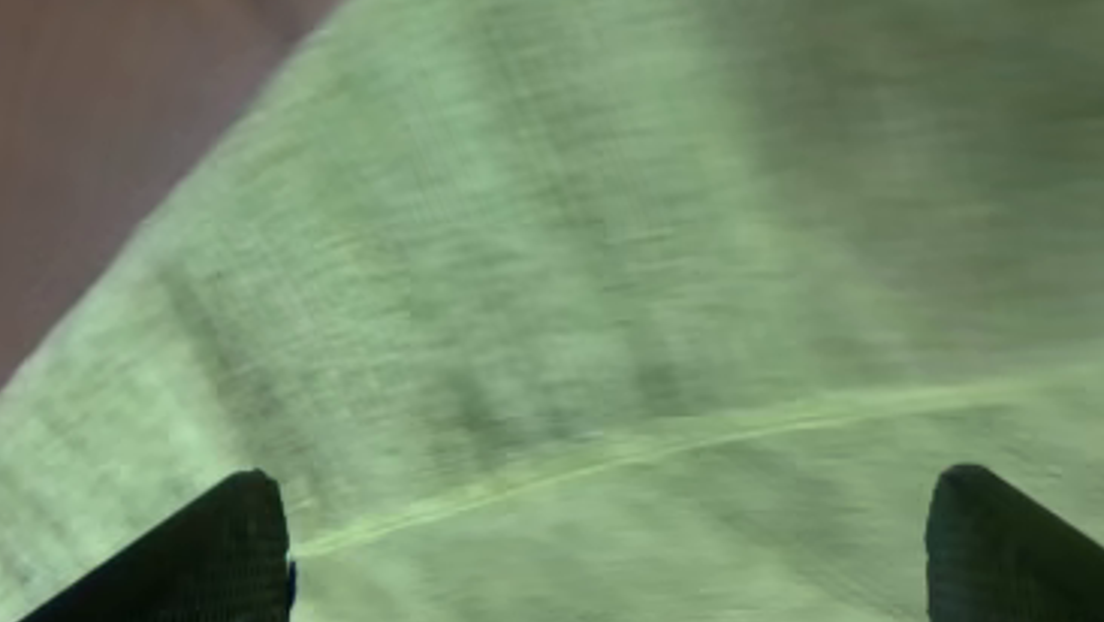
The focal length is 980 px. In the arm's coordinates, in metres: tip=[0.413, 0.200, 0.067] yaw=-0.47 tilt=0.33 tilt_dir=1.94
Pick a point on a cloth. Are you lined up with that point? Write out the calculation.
Cloth: pixel (927, 110)
Going straight down, the gripper lands at: (704, 300)
Offset right in the image ≈ 0.033 m
Offset up in the image ≈ 0.034 m
Image right, in the arm's axes = (cos(yaw), sin(yaw)) = (cos(-0.47), sin(-0.47)) = (0.892, -0.453)
Image up, in the arm's axes = (-sin(yaw), cos(yaw)) = (0.453, 0.892)
Move = offset right · image right + offset up · image up = 0.033 · (0.892, -0.453) + 0.034 · (0.453, 0.892) = (0.045, 0.015) m
New position = tip + move = (0.413, 0.200) + (0.045, 0.015) = (0.458, 0.215) m
Distance to move = √(0.045² + 0.015²) = 0.047 m
Lined up (within 0.02 m)? 0.047 ≥ 0.02, so no
